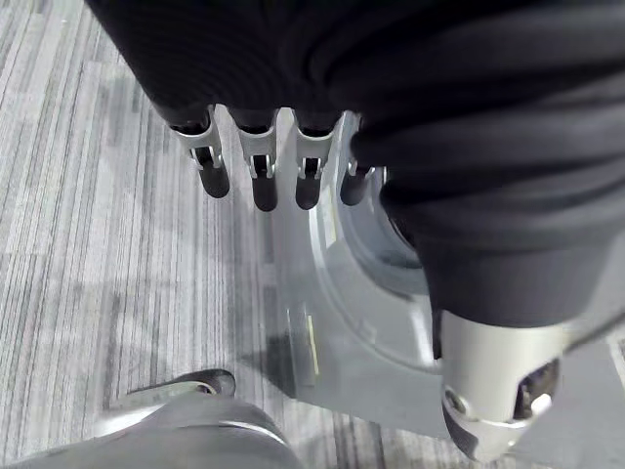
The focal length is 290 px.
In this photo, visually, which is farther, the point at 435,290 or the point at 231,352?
the point at 231,352

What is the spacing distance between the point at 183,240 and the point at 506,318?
0.61 meters

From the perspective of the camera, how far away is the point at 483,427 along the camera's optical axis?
92mm

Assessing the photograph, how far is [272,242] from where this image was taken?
0.65 m

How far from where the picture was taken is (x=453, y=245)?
6.3 centimetres

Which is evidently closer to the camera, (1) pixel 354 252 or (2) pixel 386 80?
(2) pixel 386 80

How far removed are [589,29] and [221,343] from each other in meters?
0.60

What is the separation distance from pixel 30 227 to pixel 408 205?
0.70m

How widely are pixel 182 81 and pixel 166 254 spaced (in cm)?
57.3

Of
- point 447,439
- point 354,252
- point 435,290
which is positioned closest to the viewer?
point 435,290

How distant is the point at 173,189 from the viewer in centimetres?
62.2

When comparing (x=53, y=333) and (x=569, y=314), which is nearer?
(x=569, y=314)

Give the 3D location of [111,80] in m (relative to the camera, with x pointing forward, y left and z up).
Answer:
(0.667, 0.468, 0.368)

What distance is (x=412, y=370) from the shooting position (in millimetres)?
288

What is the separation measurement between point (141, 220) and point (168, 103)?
1.941 ft

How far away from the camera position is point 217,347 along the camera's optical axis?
54.8 cm

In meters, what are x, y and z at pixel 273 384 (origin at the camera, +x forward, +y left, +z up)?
(0.556, 0.086, -0.263)

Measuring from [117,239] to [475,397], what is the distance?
25.08 inches

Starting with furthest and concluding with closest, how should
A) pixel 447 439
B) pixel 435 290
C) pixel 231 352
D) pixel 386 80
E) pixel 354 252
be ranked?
pixel 231 352, pixel 354 252, pixel 447 439, pixel 435 290, pixel 386 80

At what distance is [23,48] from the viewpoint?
2.071ft

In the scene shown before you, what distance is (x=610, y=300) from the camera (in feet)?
0.54

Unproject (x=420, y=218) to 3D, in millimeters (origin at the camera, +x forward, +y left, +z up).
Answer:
(64, -22, 6)

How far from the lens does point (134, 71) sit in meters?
0.07
